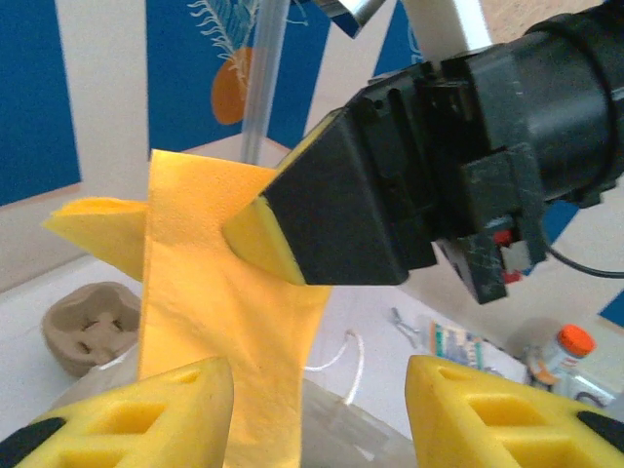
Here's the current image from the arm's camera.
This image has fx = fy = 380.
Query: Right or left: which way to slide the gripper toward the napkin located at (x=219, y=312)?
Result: It's left for the napkin located at (x=219, y=312).
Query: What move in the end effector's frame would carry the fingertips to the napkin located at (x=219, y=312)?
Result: Go 1.6 inches left, 0.9 inches down and 2.2 inches forward.
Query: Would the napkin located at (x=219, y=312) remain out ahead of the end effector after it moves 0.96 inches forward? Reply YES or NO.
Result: YES.
